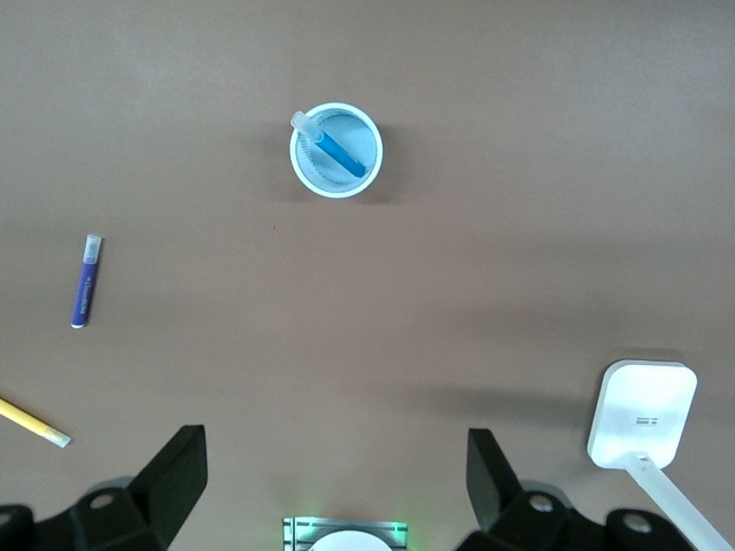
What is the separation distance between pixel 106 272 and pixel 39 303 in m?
0.108

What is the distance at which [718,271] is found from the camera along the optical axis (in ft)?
1.836

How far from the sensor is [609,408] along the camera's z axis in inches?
23.81

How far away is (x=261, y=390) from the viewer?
62.3 cm

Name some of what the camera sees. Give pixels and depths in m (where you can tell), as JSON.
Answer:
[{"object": "blue cup", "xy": [369, 161]}, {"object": "blue marker", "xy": [335, 147], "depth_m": 0.457}]

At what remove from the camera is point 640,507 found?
671 millimetres

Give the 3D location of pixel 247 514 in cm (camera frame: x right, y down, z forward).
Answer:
(-19.2, 37.2, 68.9)

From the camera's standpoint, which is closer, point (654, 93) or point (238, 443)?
point (654, 93)

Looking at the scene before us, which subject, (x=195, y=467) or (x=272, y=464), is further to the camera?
(x=272, y=464)

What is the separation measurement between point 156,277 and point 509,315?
463mm

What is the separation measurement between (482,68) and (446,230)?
0.615 feet

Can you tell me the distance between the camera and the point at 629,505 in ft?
2.201

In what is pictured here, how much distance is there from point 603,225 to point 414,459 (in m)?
0.415

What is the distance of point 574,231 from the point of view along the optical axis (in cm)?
54.8

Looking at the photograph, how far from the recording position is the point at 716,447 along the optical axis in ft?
2.089

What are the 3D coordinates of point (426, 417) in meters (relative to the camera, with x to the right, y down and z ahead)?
(0.080, 0.199, 0.631)

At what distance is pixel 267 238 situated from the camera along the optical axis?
55.8cm

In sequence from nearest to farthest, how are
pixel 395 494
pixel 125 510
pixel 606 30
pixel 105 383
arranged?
pixel 125 510, pixel 606 30, pixel 105 383, pixel 395 494
